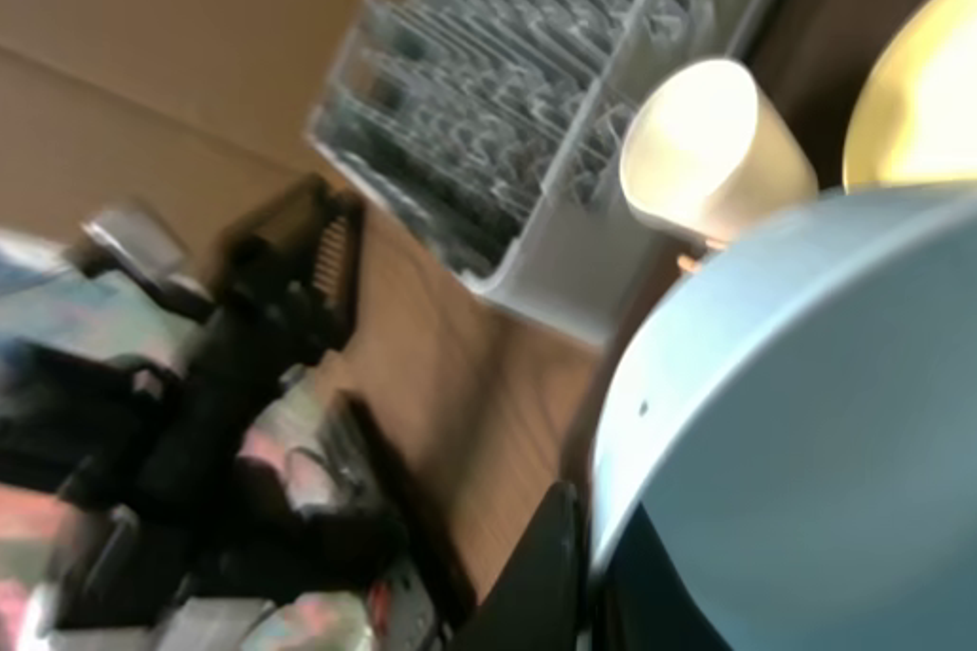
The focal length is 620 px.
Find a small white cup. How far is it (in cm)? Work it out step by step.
Pixel: (716, 169)
Edges: (626, 195), (781, 117)
Apparent size = √((781 - 626)² + (195 - 117)²) = 174 px
Actual size ≈ 7.7 cm
Depth = focal length × actual size / apparent size = 620 × 7.7 / 174 = 27.4 cm
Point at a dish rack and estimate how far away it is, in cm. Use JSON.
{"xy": [501, 63], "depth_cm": 57.6}
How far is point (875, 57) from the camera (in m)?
0.32
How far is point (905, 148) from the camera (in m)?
0.29
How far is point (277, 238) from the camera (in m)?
0.34
